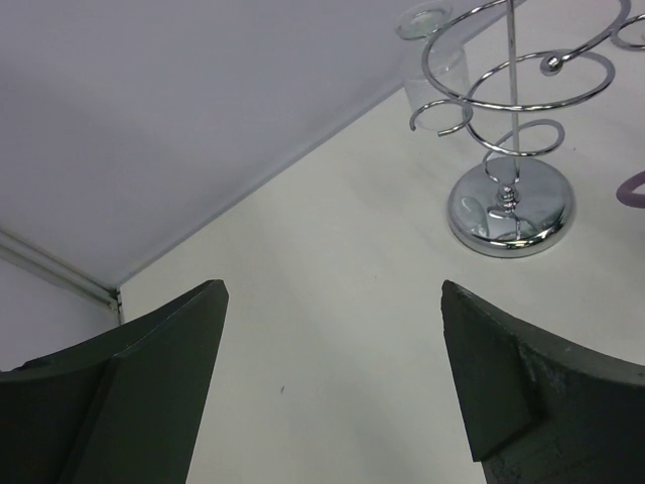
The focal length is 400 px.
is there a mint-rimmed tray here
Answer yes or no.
no
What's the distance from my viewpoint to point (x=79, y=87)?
0.518m
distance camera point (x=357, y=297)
0.511m
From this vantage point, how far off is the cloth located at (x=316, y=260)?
not in view
